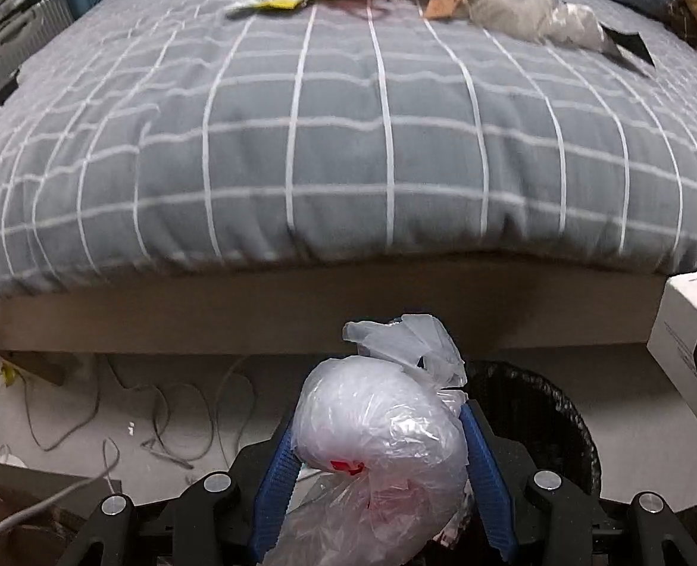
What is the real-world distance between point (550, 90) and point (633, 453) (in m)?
0.704

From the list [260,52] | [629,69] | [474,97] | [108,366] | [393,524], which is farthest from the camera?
[108,366]

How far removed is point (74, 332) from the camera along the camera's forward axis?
351 millimetres

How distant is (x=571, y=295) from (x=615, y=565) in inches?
10.29

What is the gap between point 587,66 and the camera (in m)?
0.214

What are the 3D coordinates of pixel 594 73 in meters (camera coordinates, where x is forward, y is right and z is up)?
(0.206, 0.186, 0.175)

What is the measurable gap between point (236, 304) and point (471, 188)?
19.9 cm

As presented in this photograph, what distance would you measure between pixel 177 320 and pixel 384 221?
0.761 ft

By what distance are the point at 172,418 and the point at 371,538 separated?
0.646 meters

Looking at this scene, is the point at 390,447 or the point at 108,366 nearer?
the point at 390,447

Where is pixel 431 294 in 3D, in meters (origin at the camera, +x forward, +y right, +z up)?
(0.272, 0.063, -0.008)

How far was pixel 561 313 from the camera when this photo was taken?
0.982 ft

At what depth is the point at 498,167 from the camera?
0.170 m

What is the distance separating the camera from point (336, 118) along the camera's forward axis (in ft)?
0.570

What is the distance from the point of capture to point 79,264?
200 mm

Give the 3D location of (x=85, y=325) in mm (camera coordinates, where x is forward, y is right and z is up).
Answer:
(332, -297, -37)

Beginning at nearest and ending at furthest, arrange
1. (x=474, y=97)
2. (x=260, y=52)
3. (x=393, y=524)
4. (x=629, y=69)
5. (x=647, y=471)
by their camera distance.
(x=393, y=524) < (x=474, y=97) < (x=260, y=52) < (x=629, y=69) < (x=647, y=471)

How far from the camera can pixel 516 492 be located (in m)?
0.064

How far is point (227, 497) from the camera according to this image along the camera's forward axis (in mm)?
67

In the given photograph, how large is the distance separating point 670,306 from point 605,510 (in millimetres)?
103

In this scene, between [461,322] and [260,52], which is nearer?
[260,52]

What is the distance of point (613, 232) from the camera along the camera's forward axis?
174 mm
